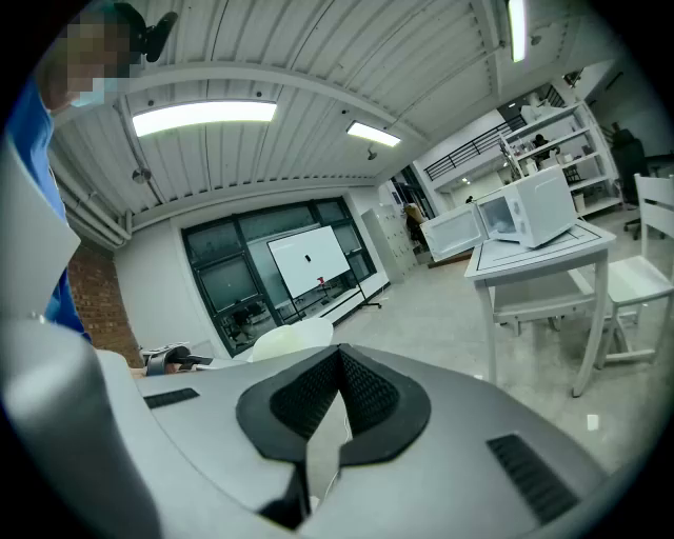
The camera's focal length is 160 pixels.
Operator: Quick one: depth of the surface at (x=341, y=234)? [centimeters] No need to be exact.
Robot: 326 cm
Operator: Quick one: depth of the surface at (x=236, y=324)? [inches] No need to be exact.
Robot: 75 in
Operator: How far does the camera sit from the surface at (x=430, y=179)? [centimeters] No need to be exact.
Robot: 471 cm
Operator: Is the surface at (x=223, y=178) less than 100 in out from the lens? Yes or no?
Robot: yes
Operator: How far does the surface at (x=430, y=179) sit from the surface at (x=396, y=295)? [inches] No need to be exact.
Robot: 187 in
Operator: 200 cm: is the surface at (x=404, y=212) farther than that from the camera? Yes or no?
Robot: yes
